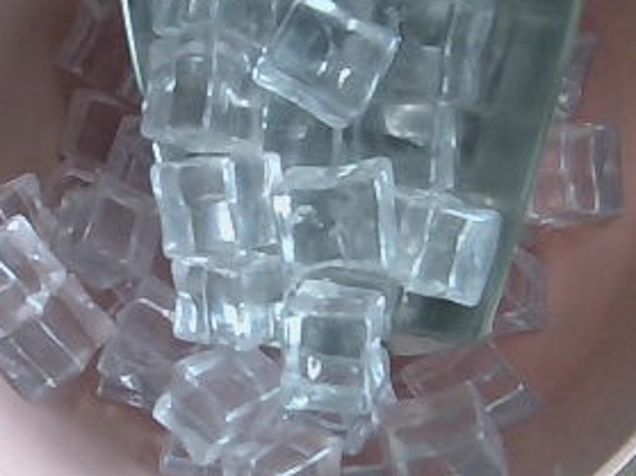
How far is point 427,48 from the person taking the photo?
0.242 meters

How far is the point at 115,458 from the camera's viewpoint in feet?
0.878

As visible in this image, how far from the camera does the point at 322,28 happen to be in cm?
23.2

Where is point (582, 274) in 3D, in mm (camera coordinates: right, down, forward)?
(68, 10, 288)

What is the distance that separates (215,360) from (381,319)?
3.9 centimetres

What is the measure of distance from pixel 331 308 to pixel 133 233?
0.184ft

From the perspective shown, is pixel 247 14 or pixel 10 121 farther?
pixel 10 121

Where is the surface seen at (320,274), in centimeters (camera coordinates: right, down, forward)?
(0.0, 0.8, 24.1)

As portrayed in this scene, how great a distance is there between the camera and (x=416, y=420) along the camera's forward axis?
25.9 cm

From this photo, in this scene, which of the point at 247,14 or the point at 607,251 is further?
the point at 607,251

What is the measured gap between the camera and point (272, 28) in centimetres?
24.0

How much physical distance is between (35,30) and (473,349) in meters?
0.145

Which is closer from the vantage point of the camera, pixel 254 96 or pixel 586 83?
pixel 254 96

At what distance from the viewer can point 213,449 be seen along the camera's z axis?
0.248m

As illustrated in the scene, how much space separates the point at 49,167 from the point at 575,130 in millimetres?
143

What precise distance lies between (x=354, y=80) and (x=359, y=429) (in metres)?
0.083

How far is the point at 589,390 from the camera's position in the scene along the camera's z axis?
0.864 ft

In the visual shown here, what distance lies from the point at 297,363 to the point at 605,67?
11.1cm

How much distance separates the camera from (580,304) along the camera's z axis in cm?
28.6

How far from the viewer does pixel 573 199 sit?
0.278m

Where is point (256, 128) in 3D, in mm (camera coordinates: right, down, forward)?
(-14, -25, 238)
